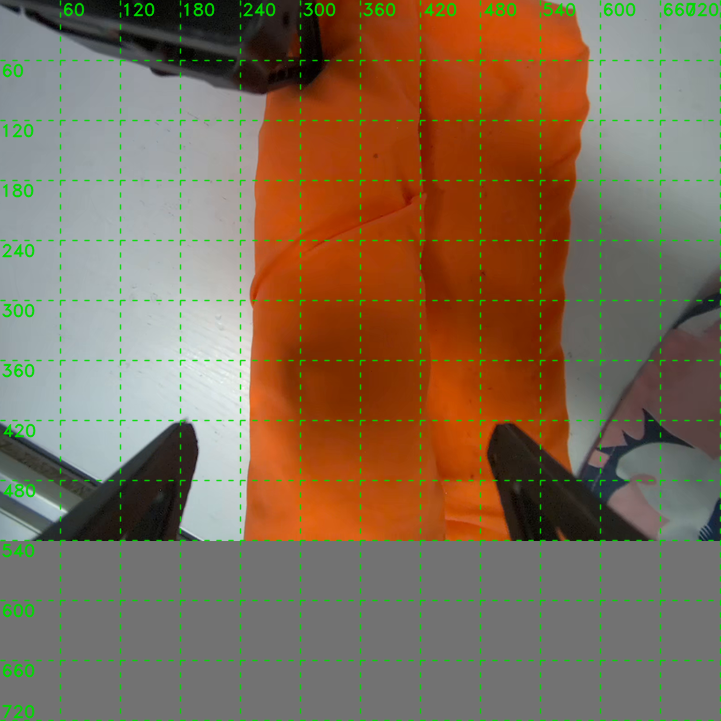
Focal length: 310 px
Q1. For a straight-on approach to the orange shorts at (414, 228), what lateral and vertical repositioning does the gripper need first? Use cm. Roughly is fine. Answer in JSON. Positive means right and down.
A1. {"right_cm": 3, "down_cm": -3}

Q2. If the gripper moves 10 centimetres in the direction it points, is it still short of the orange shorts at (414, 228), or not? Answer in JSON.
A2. {"result": false}

